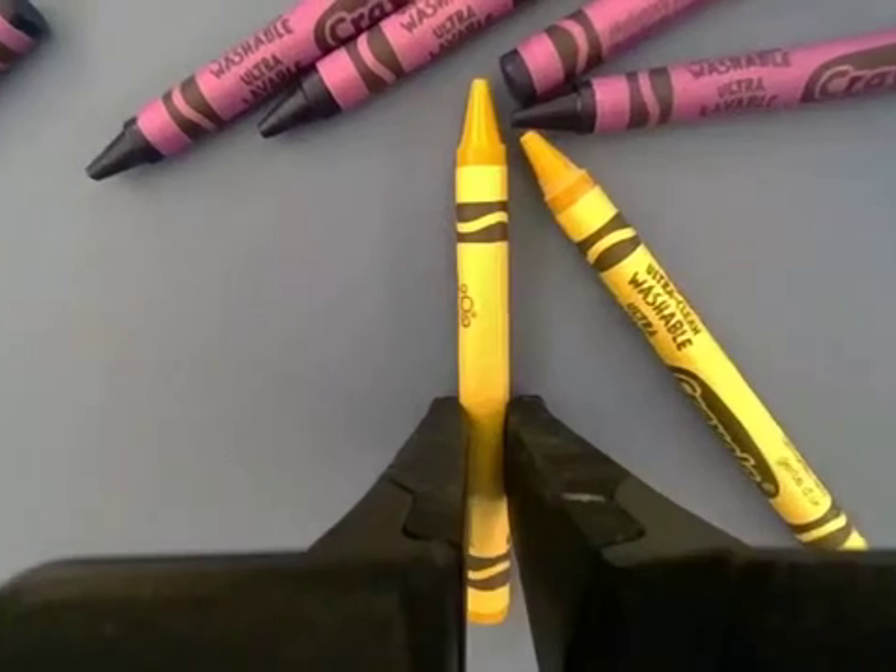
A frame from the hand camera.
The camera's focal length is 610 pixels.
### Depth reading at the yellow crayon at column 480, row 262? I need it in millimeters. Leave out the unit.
94

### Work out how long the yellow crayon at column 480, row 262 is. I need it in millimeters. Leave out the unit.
91

